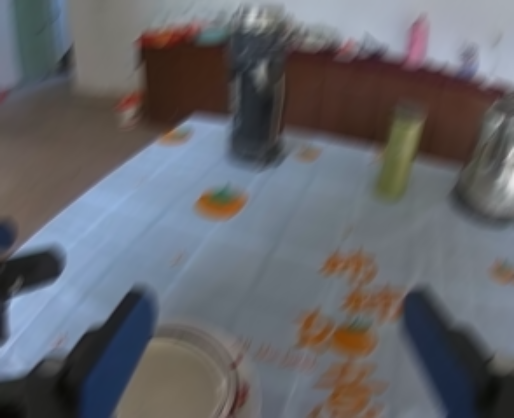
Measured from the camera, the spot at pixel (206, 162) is 75cm away.
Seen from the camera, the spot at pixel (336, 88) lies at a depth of 223cm.
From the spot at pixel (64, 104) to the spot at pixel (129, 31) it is 142cm.
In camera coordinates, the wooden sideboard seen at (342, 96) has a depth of 224cm.
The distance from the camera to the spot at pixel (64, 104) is 375cm.
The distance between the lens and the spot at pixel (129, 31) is 305cm.
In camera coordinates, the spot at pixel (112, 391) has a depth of 9cm.
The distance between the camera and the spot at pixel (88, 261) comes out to 50cm.
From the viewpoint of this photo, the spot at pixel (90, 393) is 7cm away.
